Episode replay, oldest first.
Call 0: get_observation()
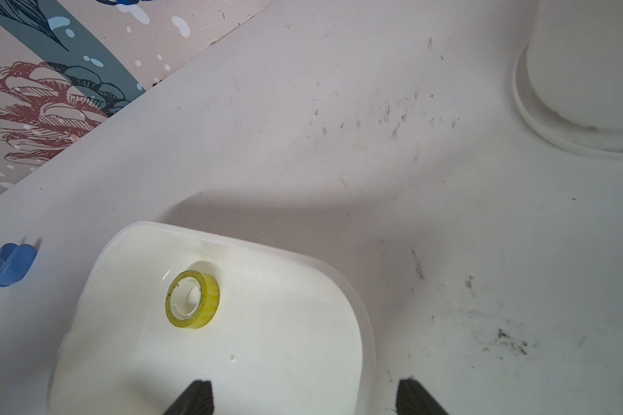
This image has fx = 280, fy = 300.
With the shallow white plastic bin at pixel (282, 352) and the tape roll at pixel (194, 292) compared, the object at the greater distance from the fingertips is the tape roll.
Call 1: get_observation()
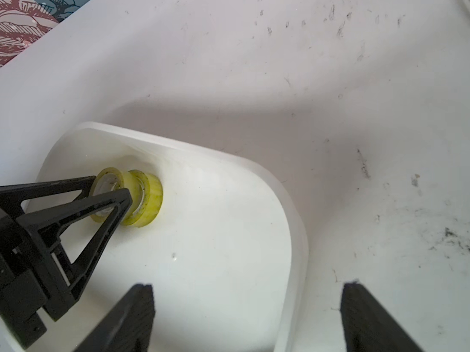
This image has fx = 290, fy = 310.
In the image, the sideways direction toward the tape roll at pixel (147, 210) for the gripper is left.
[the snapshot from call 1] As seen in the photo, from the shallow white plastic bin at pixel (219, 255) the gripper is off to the right.
